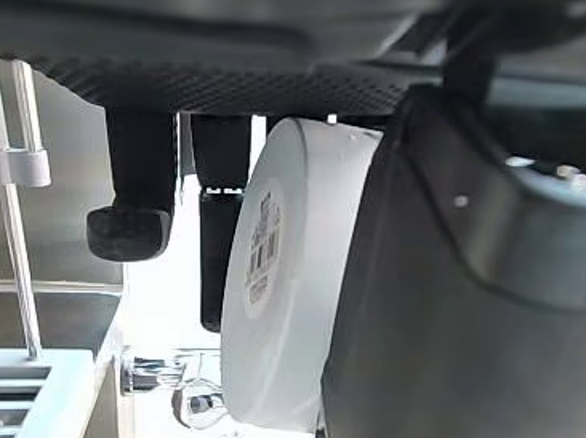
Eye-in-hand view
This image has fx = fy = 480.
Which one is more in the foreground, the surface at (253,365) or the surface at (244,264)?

the surface at (253,365)

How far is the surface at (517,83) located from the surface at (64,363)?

288 millimeters

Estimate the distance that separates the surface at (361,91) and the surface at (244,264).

49 millimeters

